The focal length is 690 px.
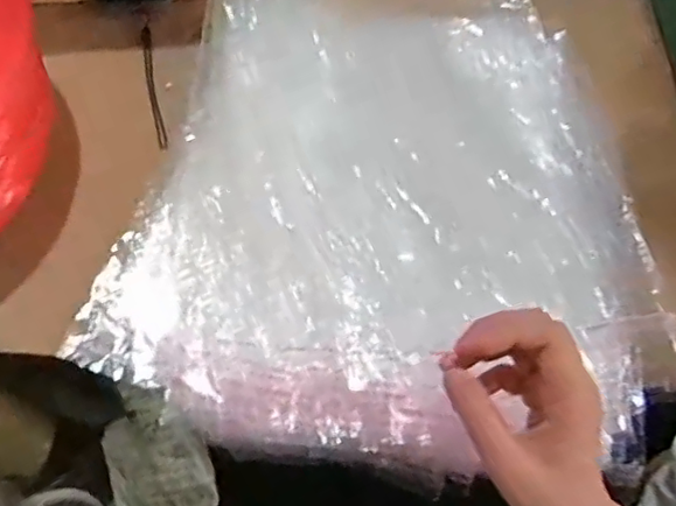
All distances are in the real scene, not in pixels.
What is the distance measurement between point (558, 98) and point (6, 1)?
48.6cm

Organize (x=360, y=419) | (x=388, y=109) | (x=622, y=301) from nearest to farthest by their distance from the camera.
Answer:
(x=360, y=419)
(x=622, y=301)
(x=388, y=109)

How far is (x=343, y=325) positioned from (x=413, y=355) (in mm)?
53

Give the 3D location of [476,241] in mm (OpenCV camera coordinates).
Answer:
(108, -8, 567)

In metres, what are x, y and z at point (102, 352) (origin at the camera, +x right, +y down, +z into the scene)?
(-0.180, 0.076, 0.500)

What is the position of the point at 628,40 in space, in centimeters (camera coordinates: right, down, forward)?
(33.5, -24.9, 86.0)

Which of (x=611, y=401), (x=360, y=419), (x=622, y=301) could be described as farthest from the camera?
(x=622, y=301)

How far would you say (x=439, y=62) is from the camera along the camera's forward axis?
0.67m

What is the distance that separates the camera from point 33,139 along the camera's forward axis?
1.758ft

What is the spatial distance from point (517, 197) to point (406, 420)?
221 mm

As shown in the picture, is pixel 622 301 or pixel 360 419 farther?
pixel 622 301

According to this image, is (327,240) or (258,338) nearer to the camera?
(258,338)

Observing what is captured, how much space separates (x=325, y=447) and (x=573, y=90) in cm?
43.0

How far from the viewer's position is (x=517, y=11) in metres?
0.70

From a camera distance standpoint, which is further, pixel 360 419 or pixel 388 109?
pixel 388 109

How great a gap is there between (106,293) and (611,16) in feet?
2.25

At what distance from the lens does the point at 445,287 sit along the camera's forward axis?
542 mm

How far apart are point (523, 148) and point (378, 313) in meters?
0.22

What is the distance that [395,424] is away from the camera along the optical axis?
0.48 metres

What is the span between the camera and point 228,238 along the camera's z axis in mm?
509

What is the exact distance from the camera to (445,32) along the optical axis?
69.0 centimetres

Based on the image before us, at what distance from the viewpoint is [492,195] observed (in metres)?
0.60

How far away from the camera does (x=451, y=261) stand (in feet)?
1.82
